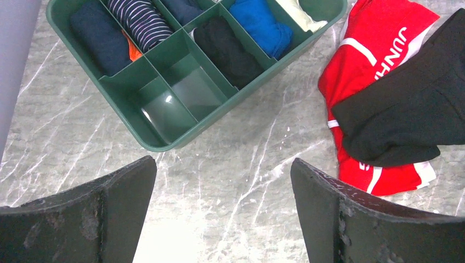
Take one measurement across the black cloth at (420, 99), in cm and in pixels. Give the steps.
Real size: about 13.1 cm
Opposite edges: (396, 68), (455, 144)
Apparent size = sqrt((455 - 396)^2 + (144 - 68)^2) = 96 px
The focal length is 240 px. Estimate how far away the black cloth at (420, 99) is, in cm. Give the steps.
Depth = focal length * real size / apparent size = 240 * 13.1 / 96 = 32.8 cm
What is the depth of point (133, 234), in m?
0.116
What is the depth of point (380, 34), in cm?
33.7
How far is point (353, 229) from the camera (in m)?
0.072
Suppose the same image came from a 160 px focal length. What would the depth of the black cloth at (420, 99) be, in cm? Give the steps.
Depth = focal length * real size / apparent size = 160 * 13.1 / 96 = 21.8 cm
